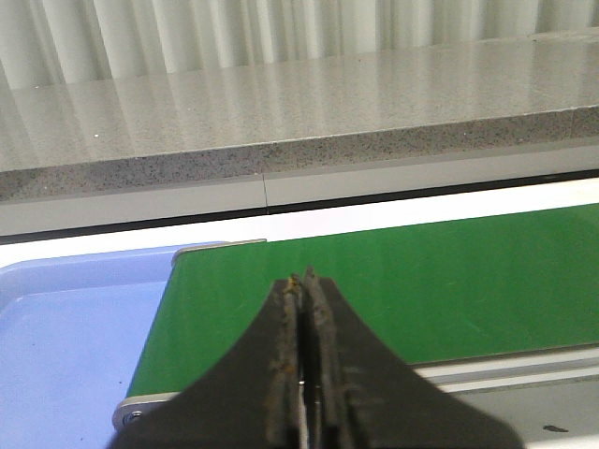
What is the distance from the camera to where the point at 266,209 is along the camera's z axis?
23.28 inches

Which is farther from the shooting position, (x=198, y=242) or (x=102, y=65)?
(x=102, y=65)

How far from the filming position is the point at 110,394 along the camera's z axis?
0.341 m

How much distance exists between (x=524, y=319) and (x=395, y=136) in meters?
0.309

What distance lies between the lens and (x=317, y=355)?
0.290ft

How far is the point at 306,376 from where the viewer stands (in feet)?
0.332

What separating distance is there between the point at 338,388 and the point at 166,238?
0.510 meters

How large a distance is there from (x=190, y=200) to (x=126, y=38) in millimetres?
602

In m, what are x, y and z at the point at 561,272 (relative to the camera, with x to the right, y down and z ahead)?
(0.174, 0.046, 0.309)

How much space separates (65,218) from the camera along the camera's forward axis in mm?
578

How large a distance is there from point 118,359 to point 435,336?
0.828 feet

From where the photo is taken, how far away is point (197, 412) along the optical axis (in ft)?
0.210

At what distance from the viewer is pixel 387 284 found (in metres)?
0.317

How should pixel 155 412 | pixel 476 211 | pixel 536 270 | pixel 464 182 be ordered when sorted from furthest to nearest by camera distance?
pixel 464 182 > pixel 476 211 > pixel 536 270 > pixel 155 412

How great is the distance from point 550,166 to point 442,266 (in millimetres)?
345

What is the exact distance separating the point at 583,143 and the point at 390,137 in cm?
24.3

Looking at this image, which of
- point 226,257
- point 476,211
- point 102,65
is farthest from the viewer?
point 102,65

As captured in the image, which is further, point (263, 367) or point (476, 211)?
point (476, 211)

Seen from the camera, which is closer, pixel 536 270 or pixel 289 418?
pixel 289 418

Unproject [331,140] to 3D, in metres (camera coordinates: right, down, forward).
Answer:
(0.037, -0.075, 0.542)

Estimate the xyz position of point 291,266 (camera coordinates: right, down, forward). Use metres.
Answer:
(-0.007, 0.048, 0.350)

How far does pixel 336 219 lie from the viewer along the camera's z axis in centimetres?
55.1

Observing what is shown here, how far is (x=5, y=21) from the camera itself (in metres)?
0.977
